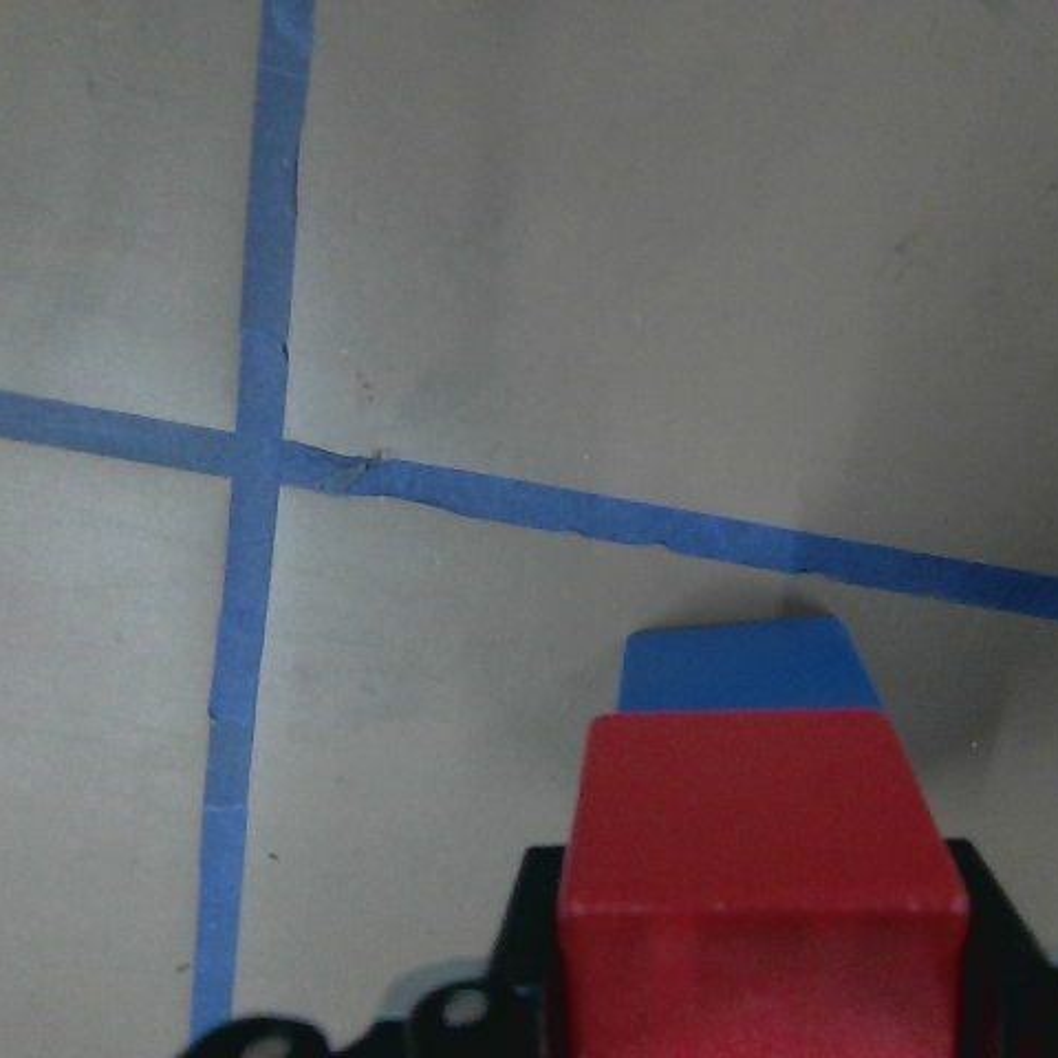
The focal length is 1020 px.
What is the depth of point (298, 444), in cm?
21.5
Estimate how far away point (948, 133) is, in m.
0.197
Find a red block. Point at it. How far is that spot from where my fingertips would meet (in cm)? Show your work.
Where the fingertips would meet: pixel (746, 900), depth: about 16.0 cm
Red block: pixel (765, 904), depth: about 12.1 cm
Forward = object depth - fingertip depth = 12.1 - 16.0 = -3.9 cm
Right of the fingertips: about -0.1 cm
Down from the fingertips: about -1.4 cm
Distance = sqrt(forward^2 + right^2 + down^2) = sqrt((-3.9)^2 + (-0.1)^2 + (-1.4)^2) = 4.1 cm
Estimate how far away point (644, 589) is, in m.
0.223
